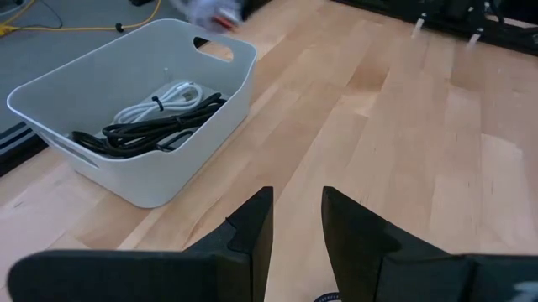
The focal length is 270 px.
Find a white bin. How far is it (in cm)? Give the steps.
Position in the image: (71, 100)
Edge pixels: (99, 48), (212, 152)
Span in the image = sqrt((212 - 99)^2 + (152 - 48)^2) = 154 px
True span ≈ 16.5 cm
Distance from the camera = focal length * true span / span in the image = 270 * 16.5 / 154 = 28.9 cm
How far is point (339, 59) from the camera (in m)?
0.487
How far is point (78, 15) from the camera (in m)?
2.582
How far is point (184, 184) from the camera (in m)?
0.279
